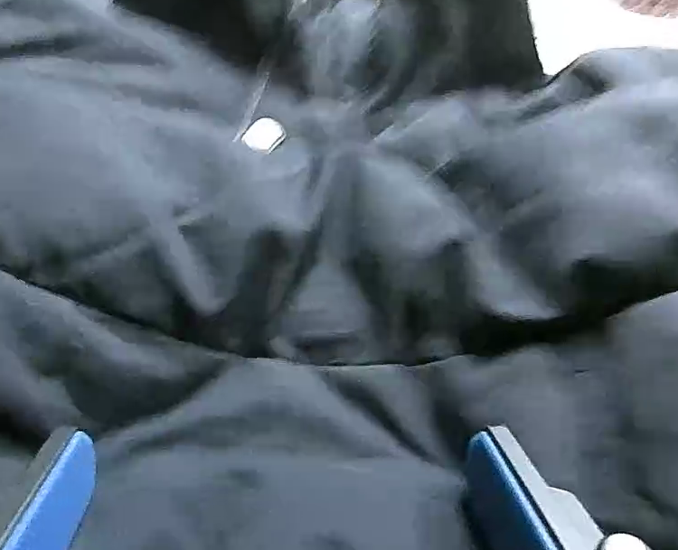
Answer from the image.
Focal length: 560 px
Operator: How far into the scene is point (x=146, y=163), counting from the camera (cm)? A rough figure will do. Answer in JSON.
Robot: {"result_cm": 14}
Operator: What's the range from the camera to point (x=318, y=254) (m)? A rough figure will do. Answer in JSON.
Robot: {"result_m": 0.15}
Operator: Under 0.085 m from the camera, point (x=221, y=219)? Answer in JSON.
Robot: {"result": false}
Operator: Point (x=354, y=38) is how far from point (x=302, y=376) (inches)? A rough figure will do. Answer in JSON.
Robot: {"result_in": 8}
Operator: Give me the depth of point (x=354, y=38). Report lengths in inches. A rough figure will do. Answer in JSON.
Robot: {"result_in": 10}
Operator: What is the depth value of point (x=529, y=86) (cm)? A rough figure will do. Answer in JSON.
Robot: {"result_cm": 25}
